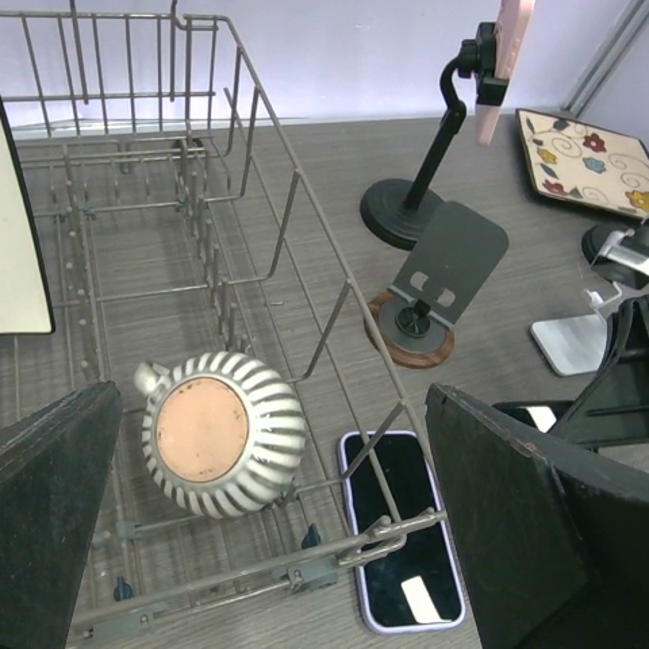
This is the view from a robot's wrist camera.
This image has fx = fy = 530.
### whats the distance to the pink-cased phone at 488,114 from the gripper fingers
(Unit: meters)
About 0.434 m.

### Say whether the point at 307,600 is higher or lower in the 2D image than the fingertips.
Lower.

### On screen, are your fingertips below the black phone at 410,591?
No.

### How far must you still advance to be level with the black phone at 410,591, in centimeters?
About 1.4 cm.

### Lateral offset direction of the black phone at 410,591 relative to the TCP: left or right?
Right.

